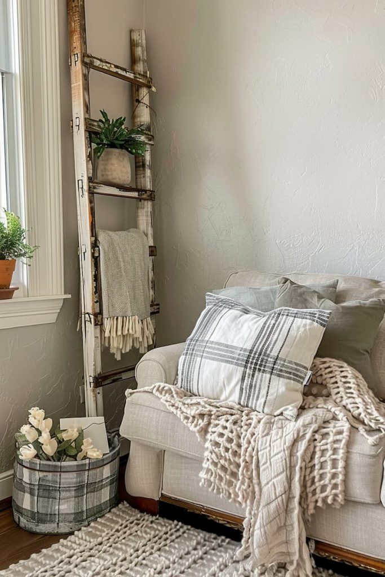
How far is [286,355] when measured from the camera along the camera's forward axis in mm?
1872

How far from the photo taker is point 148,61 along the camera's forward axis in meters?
3.00

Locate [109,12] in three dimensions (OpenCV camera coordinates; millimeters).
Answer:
(-407, -1355, 2768)

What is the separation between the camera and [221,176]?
9.27ft

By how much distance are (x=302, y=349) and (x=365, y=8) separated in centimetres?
152

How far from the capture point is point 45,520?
2012 mm

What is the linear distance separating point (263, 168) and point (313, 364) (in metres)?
1.12

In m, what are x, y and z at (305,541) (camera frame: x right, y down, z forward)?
(0.33, 0.74, 1.65)

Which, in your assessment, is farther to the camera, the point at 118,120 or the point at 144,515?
the point at 118,120

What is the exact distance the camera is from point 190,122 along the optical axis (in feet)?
9.49

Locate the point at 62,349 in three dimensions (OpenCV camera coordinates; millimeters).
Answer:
(-589, 275, 2561)

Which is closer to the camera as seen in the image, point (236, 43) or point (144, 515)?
point (144, 515)

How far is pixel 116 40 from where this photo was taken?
9.25 feet

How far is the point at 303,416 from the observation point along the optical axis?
69.0 inches

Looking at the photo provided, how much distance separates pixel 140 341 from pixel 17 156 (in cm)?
98

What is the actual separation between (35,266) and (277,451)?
1.31 meters

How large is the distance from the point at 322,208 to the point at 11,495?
1.82 metres

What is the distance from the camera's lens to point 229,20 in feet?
9.00

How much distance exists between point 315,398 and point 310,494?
337mm

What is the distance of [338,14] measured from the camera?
246cm
